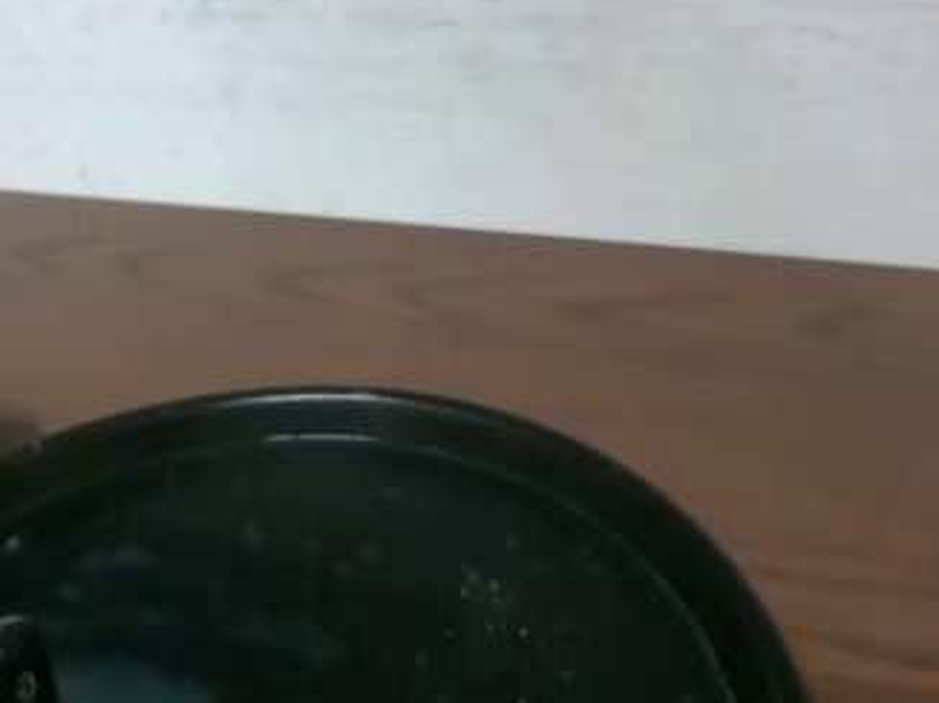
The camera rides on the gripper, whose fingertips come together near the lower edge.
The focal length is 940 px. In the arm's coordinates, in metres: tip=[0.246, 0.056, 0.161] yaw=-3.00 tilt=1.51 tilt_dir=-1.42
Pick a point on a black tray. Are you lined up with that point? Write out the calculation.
Black tray: at (349, 580)
Going straight down, the gripper lands: below the picture
Offset right in the picture ≈ -0.066 m
Offset up in the picture ≈ 0.193 m
Picture right, in the arm's axes = (cos(yaw), sin(yaw)) = (cos(-3.00), sin(-3.00)) = (-0.990, -0.141)
Picture up, in the arm's axes = (-sin(yaw), cos(yaw)) = (0.141, -0.990)
Move = offset right * picture right + offset up * picture up = -0.066 * (-0.990, -0.141) + 0.193 * (0.141, -0.990) = (0.093, -0.182) m
Target = tip + move = (0.246, 0.056) + (0.093, -0.182) = (0.339, -0.126) m
Distance to move = sqrt(0.093^2 + (-0.182)^2) = 0.204 m
Lined up (within 0.02 m)? 0.204 >= 0.02, so no
